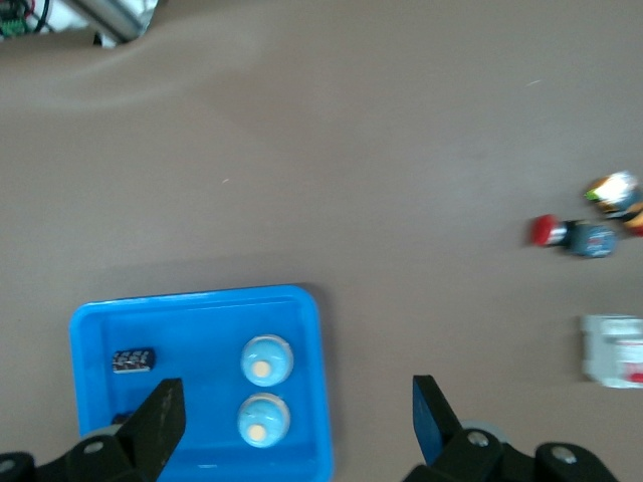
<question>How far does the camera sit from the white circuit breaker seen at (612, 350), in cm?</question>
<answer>42.2 centimetres or so.</answer>
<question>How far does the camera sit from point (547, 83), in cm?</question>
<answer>46.9 centimetres or so.</answer>
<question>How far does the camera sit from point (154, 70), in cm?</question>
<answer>51.9 centimetres or so.</answer>
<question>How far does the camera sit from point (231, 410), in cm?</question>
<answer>51.8 centimetres or so.</answer>
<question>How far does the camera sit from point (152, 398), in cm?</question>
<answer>13.0 centimetres or so.</answer>
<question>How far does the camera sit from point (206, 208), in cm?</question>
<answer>51.6 centimetres or so.</answer>
